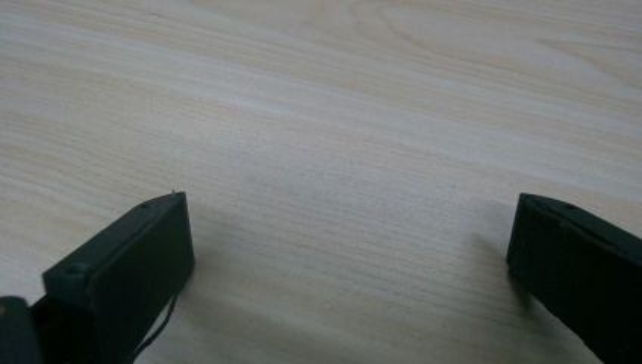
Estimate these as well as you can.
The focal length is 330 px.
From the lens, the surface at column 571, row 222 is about 6.7 cm away.
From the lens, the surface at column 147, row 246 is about 6.4 cm away.
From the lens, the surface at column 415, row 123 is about 12.1 cm away.
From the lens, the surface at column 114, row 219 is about 10.2 cm away.
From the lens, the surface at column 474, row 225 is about 10.3 cm away.
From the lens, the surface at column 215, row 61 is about 13.5 cm away.
